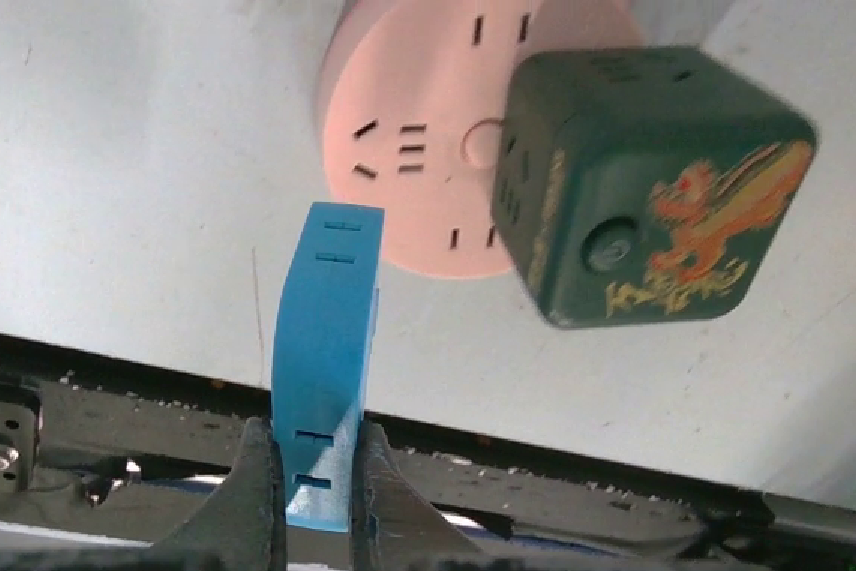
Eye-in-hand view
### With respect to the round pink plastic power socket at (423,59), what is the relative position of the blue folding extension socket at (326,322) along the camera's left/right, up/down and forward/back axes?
left 2.6 cm, then down 7.8 cm, then back 6.6 cm

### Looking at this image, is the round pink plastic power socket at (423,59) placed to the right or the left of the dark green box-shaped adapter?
left

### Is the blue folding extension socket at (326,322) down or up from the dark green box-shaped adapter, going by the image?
down

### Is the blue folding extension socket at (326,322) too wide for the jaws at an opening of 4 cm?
no

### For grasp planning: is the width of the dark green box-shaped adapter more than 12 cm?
no

